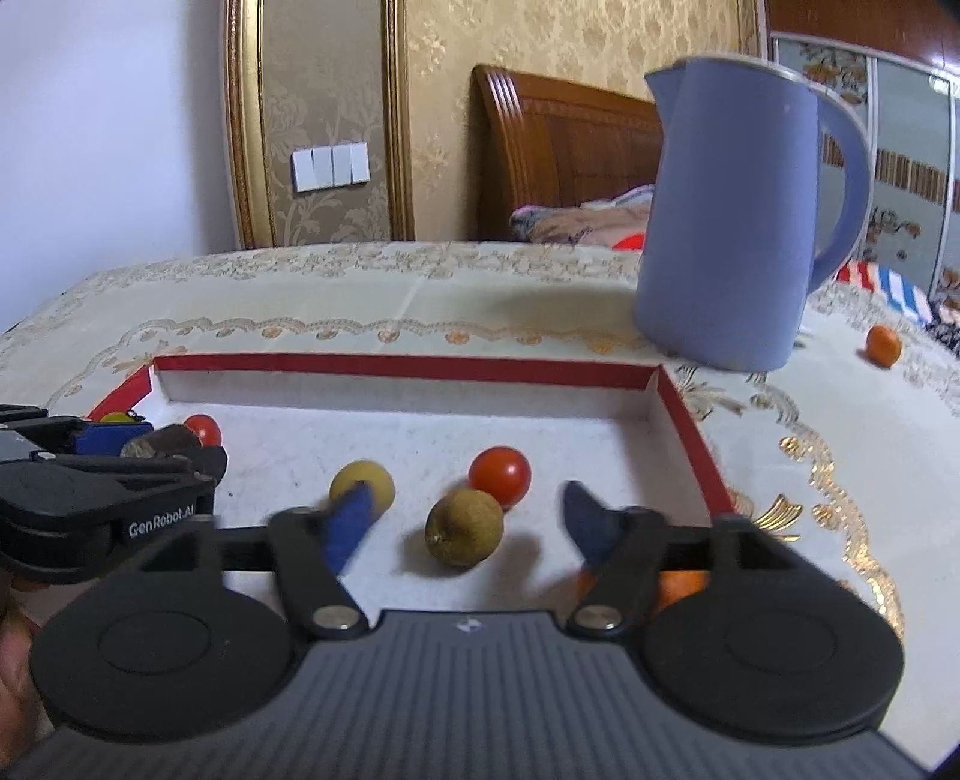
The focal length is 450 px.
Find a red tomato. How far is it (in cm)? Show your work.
Position in the image: (498, 477)
Edges: (477, 456), (527, 492)
Apparent span = √((527 - 477)² + (492 - 456)²) = 62 px
True span ≈ 2.6 cm
Depth = focal length × true span / apparent span = 450 × 2.6 / 62 = 18.9 cm
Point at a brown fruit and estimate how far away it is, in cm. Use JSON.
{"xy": [465, 527], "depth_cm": 14.7}
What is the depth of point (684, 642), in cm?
4.7
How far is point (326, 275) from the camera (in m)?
0.47
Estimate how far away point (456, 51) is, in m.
0.94
